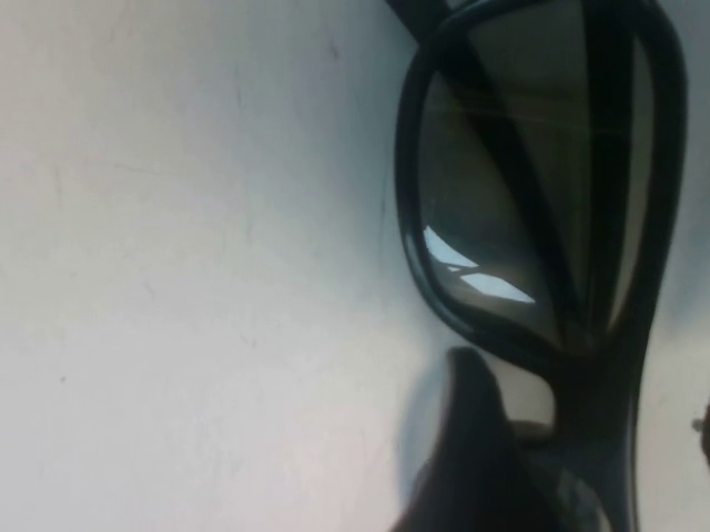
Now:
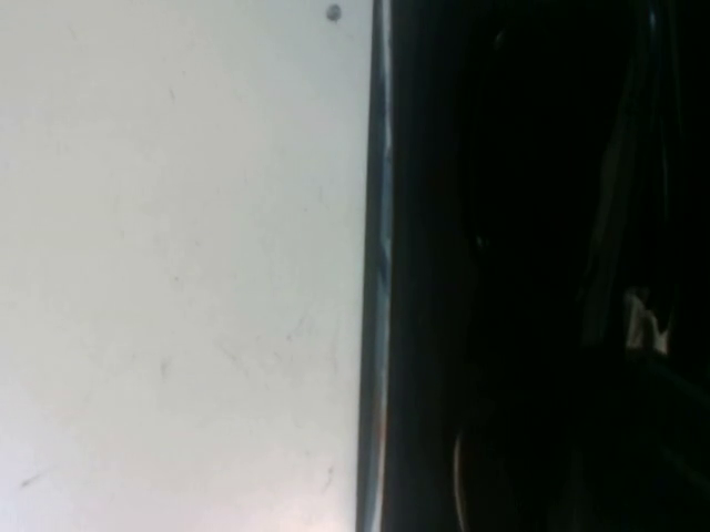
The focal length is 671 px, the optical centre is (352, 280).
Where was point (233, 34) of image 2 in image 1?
out of view
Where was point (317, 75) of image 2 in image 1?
out of view
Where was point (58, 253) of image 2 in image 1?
out of view
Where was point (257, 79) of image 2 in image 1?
out of view
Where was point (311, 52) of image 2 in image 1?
out of view
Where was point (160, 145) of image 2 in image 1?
out of view
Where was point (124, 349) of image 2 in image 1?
out of view
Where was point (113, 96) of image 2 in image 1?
out of view
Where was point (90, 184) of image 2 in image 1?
out of view
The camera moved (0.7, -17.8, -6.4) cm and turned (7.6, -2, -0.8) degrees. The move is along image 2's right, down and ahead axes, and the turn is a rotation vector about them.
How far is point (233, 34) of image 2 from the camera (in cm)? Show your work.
Same point in image 1: out of view, so can't triangulate
Depth ≈ 15.8 cm
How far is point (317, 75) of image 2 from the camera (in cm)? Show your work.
Same point in image 1: out of view, so can't triangulate
Depth ≈ 16.0 cm
